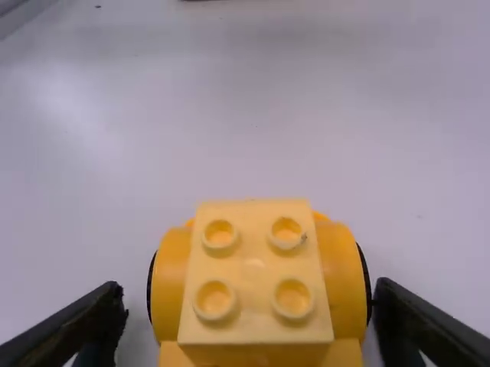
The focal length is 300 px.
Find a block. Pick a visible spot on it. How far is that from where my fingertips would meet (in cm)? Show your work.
Where the fingertips would meet: at (248, 296), depth ≈ 9.5 cm
Block: at (256, 302), depth ≈ 6.6 cm
Forward = object depth - fingertip depth = 6.6 - 9.5 = -2.9 cm
Right of the fingertips ≈ 0.2 cm
Down from the fingertips ≈ -1.0 cm
Total distance = √(forward² + right² + down²) = √((-2.9)² + 0.2² + (-1.0)²) = 3.1 cm
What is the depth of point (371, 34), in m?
0.251
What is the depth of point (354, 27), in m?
0.265
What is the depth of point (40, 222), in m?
0.139
